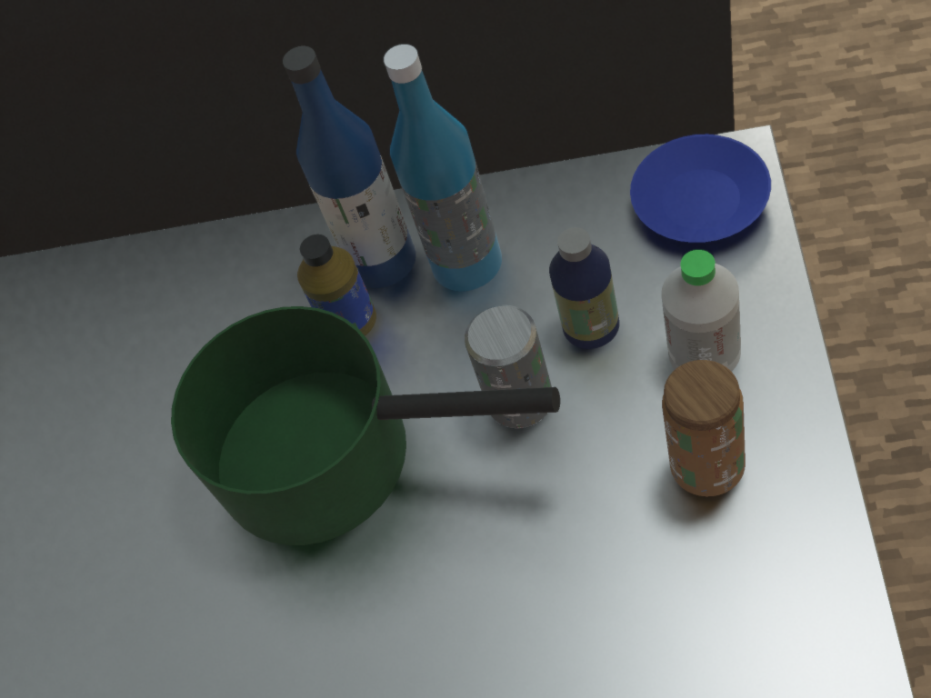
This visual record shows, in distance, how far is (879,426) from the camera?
2205 mm

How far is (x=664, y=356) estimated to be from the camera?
1271mm

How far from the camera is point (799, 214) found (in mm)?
2477

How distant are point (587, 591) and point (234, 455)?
1.264 feet

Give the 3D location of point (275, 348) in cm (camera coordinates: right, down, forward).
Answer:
(-18.9, 0.0, 129.5)

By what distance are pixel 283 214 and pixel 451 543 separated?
0.47 m

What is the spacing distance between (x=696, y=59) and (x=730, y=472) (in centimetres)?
82.1

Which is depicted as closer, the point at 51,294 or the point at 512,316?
the point at 512,316

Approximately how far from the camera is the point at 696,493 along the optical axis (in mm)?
1176

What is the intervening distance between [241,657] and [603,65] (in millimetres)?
984

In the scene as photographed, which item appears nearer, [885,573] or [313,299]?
[313,299]

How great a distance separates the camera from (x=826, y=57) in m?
2.68

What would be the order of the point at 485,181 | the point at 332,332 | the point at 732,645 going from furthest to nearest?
the point at 485,181
the point at 332,332
the point at 732,645

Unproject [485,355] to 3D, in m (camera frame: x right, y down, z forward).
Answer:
(0.017, 0.006, 1.164)

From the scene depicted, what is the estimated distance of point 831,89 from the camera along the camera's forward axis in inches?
103.48

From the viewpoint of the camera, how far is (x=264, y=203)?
6.523ft

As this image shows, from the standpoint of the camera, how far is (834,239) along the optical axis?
243.0 centimetres
